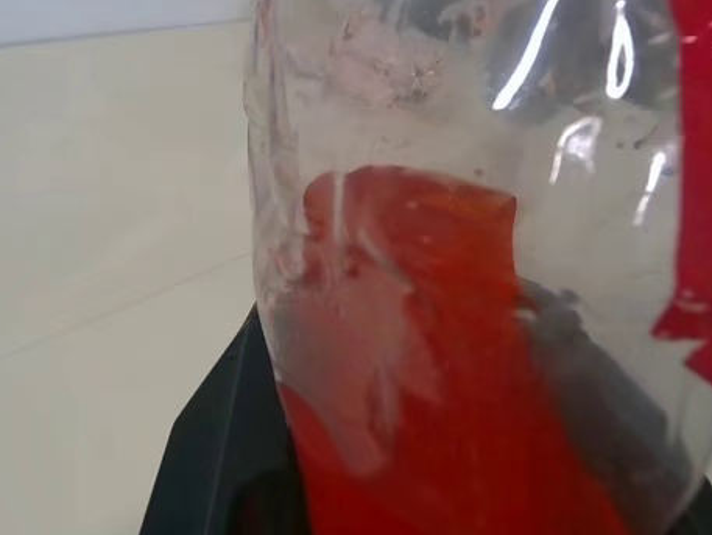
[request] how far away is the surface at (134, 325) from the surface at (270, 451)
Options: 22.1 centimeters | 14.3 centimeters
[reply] 22.1 centimeters
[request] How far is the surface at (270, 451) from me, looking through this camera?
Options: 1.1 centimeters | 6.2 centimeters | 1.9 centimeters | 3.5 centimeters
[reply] 6.2 centimeters
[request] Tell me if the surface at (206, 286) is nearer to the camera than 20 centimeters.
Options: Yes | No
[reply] No
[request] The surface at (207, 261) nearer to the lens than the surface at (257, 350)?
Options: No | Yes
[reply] No
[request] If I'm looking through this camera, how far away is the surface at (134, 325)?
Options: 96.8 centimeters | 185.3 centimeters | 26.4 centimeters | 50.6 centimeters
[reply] 26.4 centimeters
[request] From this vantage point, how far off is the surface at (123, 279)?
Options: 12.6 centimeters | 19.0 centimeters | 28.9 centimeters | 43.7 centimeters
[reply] 28.9 centimeters
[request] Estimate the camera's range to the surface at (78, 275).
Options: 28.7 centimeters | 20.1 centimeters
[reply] 28.7 centimeters
